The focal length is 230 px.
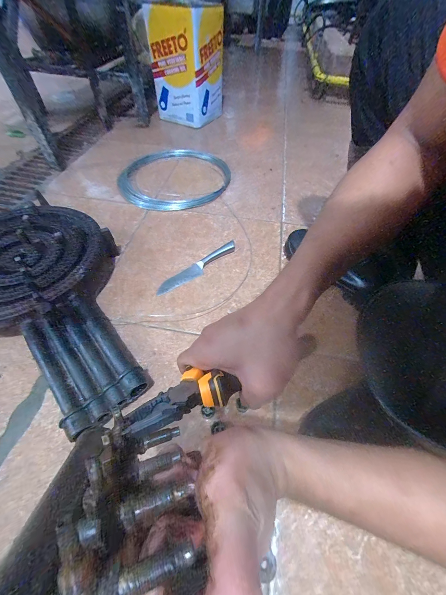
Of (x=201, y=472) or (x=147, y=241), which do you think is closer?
(x=201, y=472)

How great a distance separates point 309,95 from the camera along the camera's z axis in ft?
4.76

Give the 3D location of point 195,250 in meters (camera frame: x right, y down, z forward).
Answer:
(-0.073, -0.126, 0.617)

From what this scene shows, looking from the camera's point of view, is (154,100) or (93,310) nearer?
(93,310)

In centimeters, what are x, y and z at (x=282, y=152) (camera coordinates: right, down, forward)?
(24.7, -60.3, 96.3)

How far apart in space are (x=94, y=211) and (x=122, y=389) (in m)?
0.57

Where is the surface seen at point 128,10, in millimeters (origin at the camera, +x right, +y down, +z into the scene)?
(-379, -1154, 934)

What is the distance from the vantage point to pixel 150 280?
1.806 ft

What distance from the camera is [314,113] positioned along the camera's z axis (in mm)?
1395

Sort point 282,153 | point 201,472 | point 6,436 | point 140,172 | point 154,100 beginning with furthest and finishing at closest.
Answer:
point 154,100
point 282,153
point 140,172
point 6,436
point 201,472

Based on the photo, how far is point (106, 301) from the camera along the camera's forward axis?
0.51m

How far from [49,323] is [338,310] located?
1.486ft

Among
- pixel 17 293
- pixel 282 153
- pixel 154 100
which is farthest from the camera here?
pixel 154 100

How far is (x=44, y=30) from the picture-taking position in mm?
911

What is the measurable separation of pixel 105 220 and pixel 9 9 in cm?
71.5

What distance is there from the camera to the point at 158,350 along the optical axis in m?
0.45

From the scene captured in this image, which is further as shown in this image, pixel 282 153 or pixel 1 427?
pixel 282 153

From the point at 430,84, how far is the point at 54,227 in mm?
657

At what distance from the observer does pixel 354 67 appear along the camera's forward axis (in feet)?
4.61

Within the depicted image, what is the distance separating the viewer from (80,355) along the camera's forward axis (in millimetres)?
383

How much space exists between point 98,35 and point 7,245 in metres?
1.10

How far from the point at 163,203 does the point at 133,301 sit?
35.4 centimetres

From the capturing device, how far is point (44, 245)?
1.662ft
